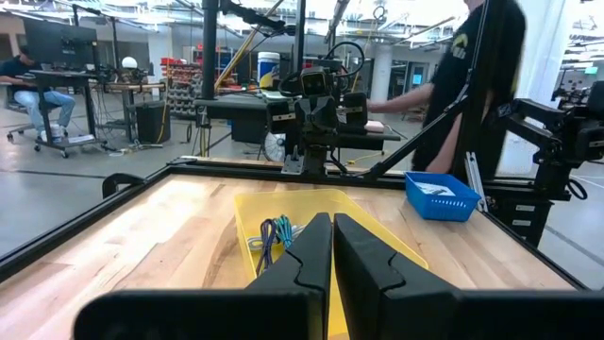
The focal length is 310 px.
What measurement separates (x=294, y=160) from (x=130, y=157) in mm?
3320

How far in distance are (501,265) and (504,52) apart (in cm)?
54.1

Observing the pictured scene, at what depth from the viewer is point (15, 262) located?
0.376m

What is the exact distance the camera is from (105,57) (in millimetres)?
4188

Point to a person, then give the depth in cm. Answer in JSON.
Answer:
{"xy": [508, 66], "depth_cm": 73.9}

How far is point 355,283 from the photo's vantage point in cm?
7.5

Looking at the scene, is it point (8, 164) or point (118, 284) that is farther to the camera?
point (8, 164)

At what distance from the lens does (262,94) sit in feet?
4.349

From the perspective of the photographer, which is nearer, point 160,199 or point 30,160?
point 160,199

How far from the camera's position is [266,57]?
1492mm

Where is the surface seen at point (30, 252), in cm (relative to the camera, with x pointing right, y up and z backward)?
(-35.8, -10.4, -39.5)

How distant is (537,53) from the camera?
108.68 inches

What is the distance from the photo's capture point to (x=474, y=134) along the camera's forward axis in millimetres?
715

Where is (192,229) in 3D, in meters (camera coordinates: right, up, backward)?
(-0.186, -0.094, -0.502)

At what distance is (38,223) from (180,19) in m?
3.395

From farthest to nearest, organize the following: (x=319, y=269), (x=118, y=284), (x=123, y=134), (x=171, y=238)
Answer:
(x=123, y=134) > (x=171, y=238) > (x=118, y=284) > (x=319, y=269)

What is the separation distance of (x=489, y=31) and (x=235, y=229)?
2.163 feet

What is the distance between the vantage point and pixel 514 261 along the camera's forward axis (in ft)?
1.547
